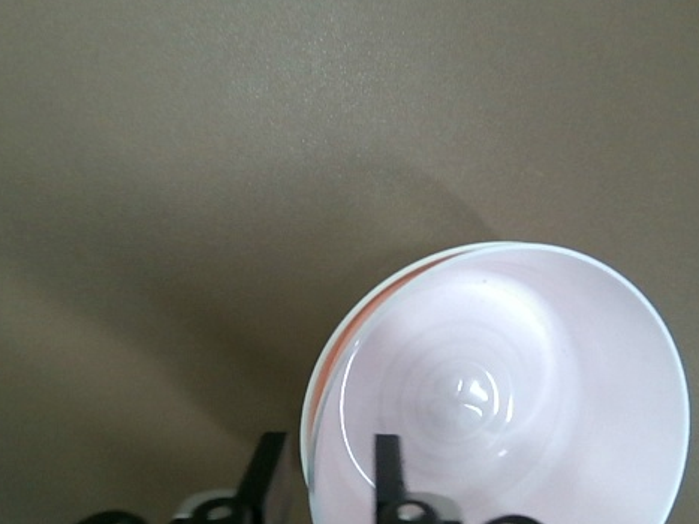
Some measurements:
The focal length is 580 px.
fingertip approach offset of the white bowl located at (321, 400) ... 0.030 m
